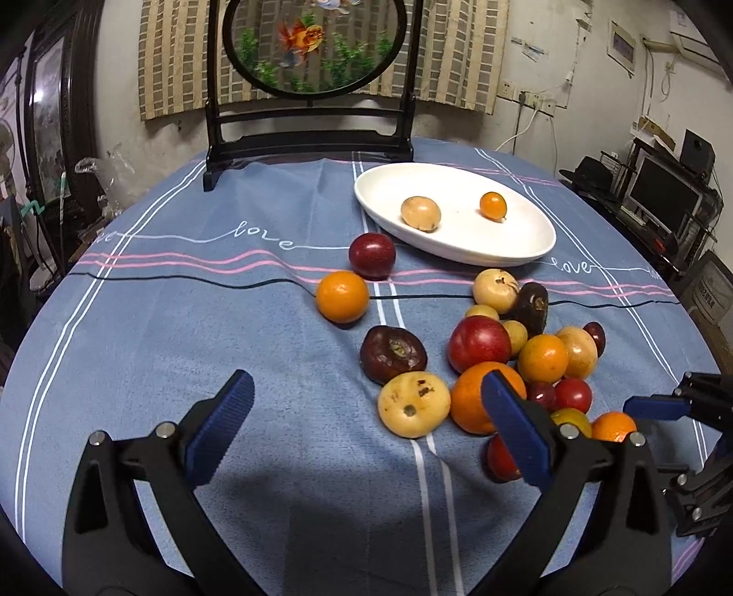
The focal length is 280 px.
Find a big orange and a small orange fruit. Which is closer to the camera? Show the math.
Big orange: pixel (469, 415), depth ≈ 13.2 cm
Small orange fruit: pixel (342, 292), depth ≈ 18.8 cm
Compare the depths: 13.2 < 18.8
Answer: big orange
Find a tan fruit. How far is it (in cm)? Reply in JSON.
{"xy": [413, 404], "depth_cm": 13.1}
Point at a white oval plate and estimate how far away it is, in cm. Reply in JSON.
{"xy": [489, 240], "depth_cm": 30.2}
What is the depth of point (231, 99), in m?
0.761
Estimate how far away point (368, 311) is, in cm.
21.6
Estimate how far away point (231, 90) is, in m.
0.732
